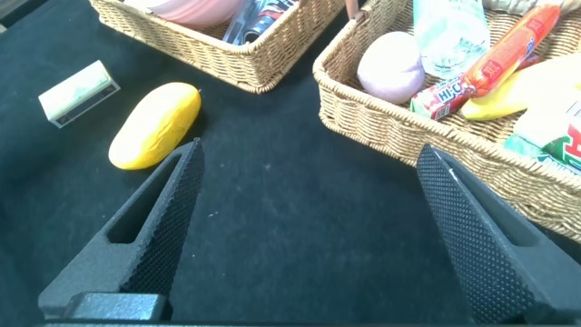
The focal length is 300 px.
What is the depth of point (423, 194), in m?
0.260
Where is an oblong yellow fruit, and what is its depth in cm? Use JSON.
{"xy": [164, 113], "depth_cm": 31.5}
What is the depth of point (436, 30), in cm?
27.8
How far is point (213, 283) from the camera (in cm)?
25.7
